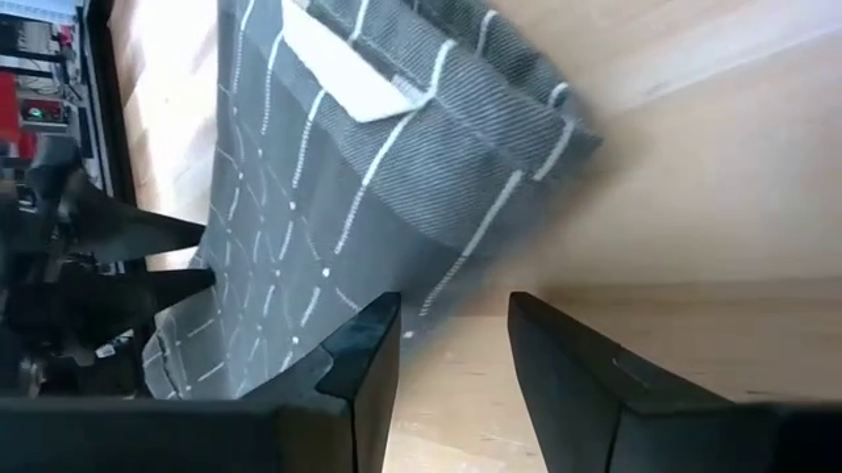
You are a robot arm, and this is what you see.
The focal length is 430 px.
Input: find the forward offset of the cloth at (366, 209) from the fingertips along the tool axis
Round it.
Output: 1 cm
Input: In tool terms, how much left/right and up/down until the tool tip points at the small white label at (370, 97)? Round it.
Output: left 2 cm, up 5 cm
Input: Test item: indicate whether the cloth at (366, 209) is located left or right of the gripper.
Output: left
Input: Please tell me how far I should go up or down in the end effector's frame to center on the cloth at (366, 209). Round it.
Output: up 2 cm
